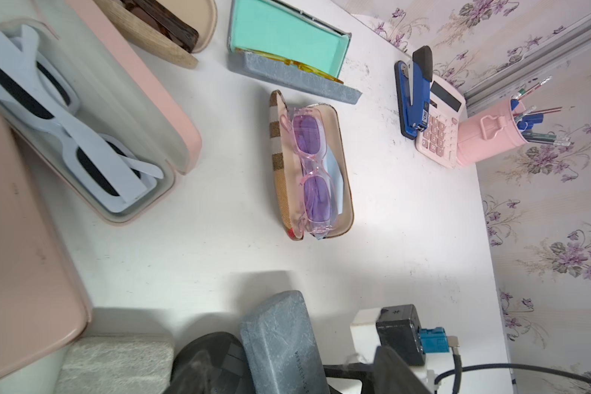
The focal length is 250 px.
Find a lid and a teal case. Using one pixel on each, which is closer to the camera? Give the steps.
Lid: at (15, 312), depth ≈ 16.2 cm
Teal case: at (270, 27), depth ≈ 31.3 cm
Compare the depths: 16.2 < 31.3
Closer: lid
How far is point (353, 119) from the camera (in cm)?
39.9
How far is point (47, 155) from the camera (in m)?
0.197
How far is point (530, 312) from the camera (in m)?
0.562
